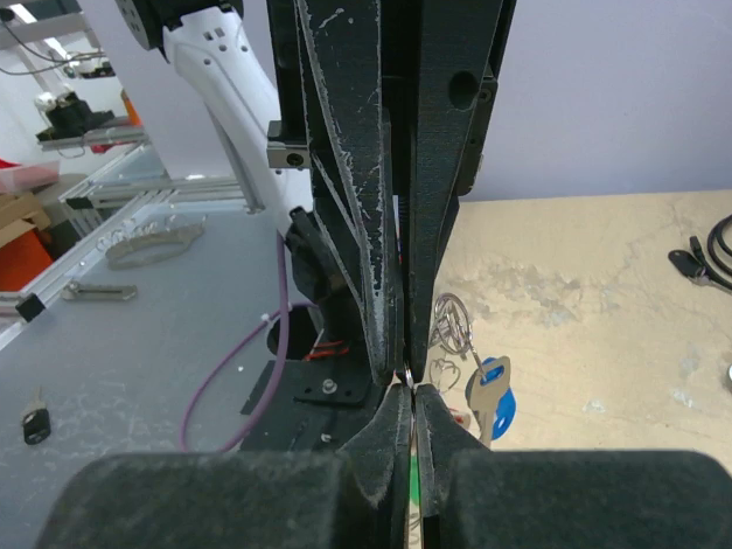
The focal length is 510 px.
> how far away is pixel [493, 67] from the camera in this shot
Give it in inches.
Approximately 5.6 in.
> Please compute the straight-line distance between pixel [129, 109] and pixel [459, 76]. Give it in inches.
Somewhere around 60.0 in.
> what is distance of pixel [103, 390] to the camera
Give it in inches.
Around 21.9 in.
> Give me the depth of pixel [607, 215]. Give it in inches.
23.3 in or so.
